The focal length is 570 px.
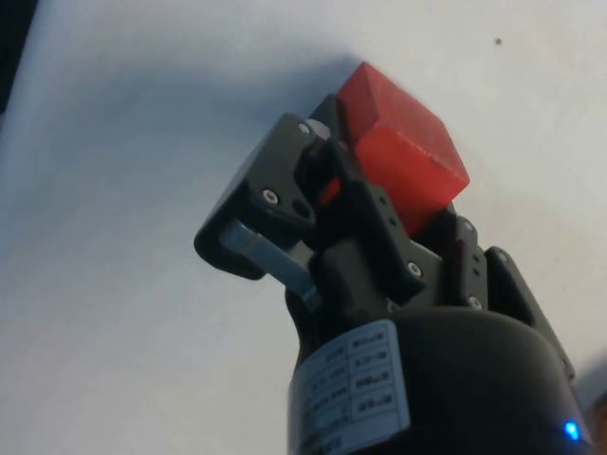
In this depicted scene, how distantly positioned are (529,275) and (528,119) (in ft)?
0.39

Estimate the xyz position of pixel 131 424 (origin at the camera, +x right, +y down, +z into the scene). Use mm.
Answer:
(-126, 136, 422)

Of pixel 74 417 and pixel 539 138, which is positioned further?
pixel 74 417

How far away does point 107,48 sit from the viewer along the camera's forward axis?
0.23 m

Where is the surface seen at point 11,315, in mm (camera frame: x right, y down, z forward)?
(-167, 44, 331)

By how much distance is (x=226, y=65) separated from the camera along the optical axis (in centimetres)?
24.4

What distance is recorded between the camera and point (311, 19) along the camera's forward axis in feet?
0.77

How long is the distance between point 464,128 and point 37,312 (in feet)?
0.83

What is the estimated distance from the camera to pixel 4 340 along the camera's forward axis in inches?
13.56

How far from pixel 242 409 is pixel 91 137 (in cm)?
24.7

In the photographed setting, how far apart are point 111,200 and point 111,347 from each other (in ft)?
0.39

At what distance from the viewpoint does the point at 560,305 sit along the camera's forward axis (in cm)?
39.3

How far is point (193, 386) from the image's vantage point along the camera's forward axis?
401mm

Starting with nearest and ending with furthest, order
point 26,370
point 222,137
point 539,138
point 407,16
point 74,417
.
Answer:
point 407,16 → point 222,137 → point 539,138 → point 26,370 → point 74,417

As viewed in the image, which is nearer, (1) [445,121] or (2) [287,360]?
(1) [445,121]

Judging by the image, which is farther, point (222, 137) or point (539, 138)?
point (539, 138)

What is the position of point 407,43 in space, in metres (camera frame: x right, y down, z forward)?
(0.044, -0.083, 0.248)

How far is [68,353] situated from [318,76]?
0.23 meters

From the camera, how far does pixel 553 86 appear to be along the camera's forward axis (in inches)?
10.75

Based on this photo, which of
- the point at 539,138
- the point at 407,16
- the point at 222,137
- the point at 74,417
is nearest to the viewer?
the point at 407,16

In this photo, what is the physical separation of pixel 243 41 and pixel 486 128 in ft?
0.41

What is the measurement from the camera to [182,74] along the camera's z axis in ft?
0.80

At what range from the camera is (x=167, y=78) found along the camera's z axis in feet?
0.80
